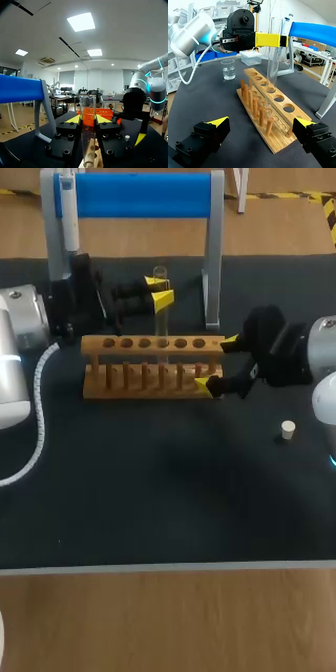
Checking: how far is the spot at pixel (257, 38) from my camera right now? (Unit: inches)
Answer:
4.8 inches
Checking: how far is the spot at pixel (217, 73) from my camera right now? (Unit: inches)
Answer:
19.1 inches
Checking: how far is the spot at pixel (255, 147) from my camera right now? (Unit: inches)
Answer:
6.3 inches
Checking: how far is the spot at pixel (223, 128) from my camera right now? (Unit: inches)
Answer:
4.1 inches
